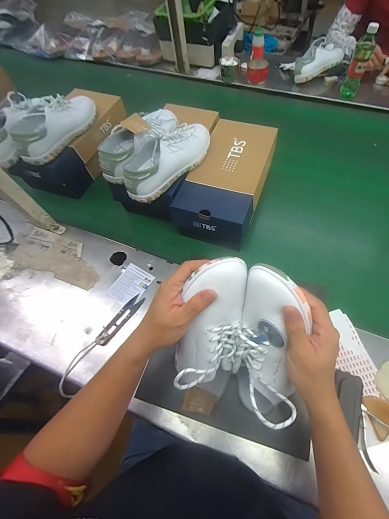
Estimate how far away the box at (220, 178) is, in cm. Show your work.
Opposite edges: (242, 123), (201, 240)
Real size ≈ 32.6 cm
Size in pixels = √((242 − 201)² + (240 − 123)²) = 124 px
Focal length ≈ 240 px
Distance from the camera = focal length × real size / size in pixels = 240 × 32.6 / 124 = 63.1 cm
